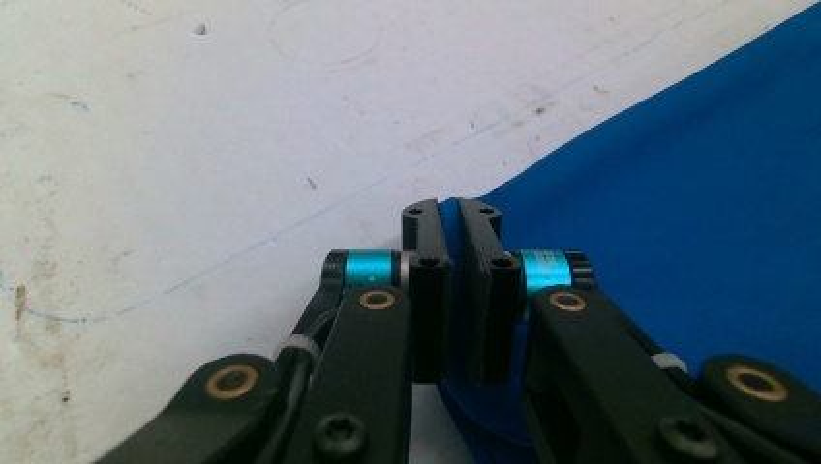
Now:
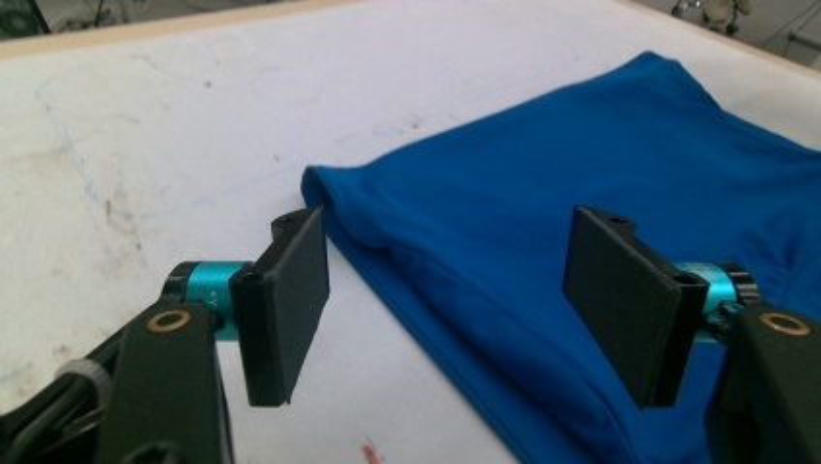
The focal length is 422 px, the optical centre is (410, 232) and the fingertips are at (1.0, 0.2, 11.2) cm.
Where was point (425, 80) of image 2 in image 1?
[545, 17]
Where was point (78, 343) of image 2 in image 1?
out of view
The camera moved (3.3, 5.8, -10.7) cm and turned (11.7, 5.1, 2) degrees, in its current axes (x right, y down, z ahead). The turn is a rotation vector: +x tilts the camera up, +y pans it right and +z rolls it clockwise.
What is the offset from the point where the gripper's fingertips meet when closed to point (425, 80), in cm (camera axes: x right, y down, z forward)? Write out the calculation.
Match in image 1: (545, 17)
Lens distortion: small
With the camera's turn undone = (545, 17) rotated by (-11.7, -5.1, -2) degrees = (491, 117)
Parallax in x = 491 - 425 = 66 px
Pixels from centre = 491 - 410 = 81 px
Depth = (focal length · move right - pixels from centre · move ahead) / parallax = (422 · 3.3 - 81 · (-10.7)) / 66 = (1392.6 - (-866.7)) / 66 = 2259.3 / 66 = 34.2 cm
Right of the camera = (x - centre x) · depth / focal length = (425 - 410) · 34.2 / 422 = 1.2 cm
Down from the camera = (y - centre y) · depth / focal length = (80 - 232) · 34.2 / 422 = -12.3 cm
Offset = (right, down, depth) - fingertips = (1.2, -12.3, 34.2) - (1.0, 0.2, 11.2) = (0.2, -12.5, 23.0) cm
If I closed now, would that point be between the fingertips? no
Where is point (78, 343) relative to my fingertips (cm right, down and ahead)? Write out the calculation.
Match in image 1: out of view, so can't triangulate
Depth ≈ 15.8 cm
Right of the camera ≈ -12.6 cm
Down from the camera ≈ 4.2 cm
Offset = (right, down, depth) - fingertips = (-12.6, 4.2, 15.8) - (1.0, 0.2, 11.2) = (-13.6, 4.0, 4.6) cm
If I closed now, would that point be between the fingertips? no
